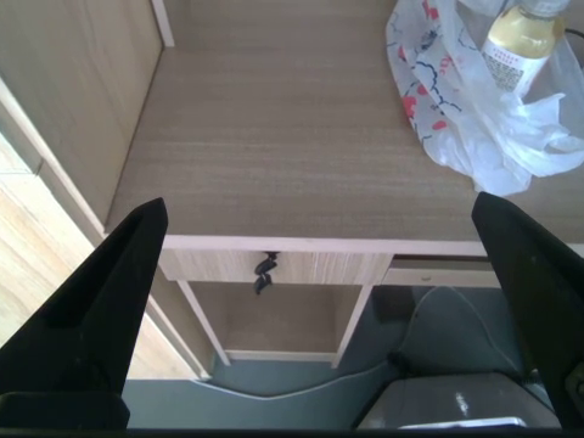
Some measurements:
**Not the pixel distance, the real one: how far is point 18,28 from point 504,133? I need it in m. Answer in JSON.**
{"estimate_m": 0.414}

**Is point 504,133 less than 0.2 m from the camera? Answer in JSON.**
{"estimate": false}

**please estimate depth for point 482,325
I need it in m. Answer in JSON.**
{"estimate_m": 1.106}

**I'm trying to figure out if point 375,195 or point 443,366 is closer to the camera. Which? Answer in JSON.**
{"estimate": "point 375,195"}

